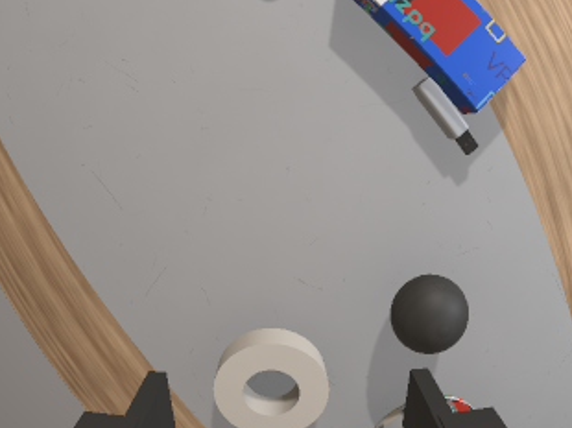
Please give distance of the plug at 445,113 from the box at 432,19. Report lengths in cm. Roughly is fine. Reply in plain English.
The real-world distance between the plug at 445,113 and the box at 432,19 is approximately 5 cm.
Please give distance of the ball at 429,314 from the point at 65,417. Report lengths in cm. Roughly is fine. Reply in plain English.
The real-world distance between the ball at 429,314 and the point at 65,417 is approximately 114 cm.
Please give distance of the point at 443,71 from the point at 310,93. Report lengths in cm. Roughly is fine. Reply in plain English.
The real-world distance between the point at 443,71 and the point at 310,93 is approximately 7 cm.
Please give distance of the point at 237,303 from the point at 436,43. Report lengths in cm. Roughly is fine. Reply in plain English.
The real-world distance between the point at 237,303 and the point at 436,43 is approximately 17 cm.
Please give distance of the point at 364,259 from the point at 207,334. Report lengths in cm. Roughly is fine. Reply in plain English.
The real-world distance between the point at 364,259 and the point at 207,334 is approximately 10 cm.
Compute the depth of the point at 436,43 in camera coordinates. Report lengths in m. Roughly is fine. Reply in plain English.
From the lens, the point at 436,43 is about 0.18 m away.
